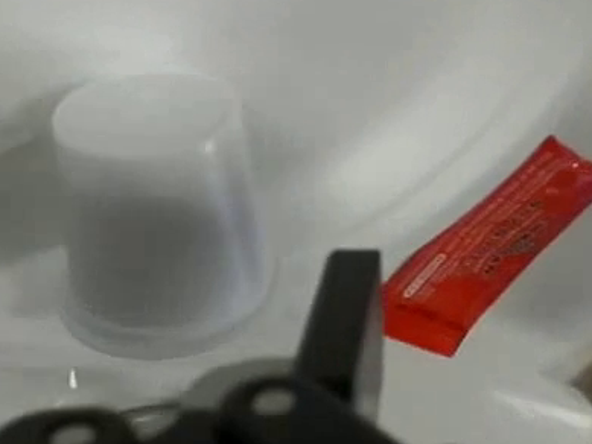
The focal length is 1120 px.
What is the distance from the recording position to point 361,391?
135 mm

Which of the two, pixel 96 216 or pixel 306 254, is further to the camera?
pixel 306 254

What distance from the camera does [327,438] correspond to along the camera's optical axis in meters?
0.11

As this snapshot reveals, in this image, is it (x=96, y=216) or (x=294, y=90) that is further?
(x=294, y=90)

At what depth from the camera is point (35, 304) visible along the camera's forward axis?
28.0 centimetres

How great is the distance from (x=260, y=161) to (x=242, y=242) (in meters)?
0.04

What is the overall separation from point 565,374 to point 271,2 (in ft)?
0.77

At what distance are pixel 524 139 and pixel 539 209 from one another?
4.9 centimetres

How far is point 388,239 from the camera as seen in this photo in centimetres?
30.9

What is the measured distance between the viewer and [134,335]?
0.814ft

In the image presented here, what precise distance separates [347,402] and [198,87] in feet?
0.44

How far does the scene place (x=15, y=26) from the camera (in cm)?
23.2

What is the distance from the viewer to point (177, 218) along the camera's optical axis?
23.2cm

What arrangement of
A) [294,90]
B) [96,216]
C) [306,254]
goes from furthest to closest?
1. [306,254]
2. [294,90]
3. [96,216]

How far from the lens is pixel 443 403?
0.41m

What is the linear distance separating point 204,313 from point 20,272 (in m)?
0.05

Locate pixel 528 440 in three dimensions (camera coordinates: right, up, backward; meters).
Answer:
(0.096, -0.090, -0.453)

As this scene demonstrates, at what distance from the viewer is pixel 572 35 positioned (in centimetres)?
27.4

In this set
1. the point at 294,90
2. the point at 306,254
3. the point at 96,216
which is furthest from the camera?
the point at 306,254

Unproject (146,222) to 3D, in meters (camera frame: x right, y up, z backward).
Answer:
(-0.029, 0.000, -0.232)

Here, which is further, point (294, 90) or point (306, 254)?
point (306, 254)

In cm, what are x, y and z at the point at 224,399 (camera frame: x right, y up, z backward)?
(-0.7, -1.8, -11.9)

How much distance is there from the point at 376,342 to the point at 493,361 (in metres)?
0.26
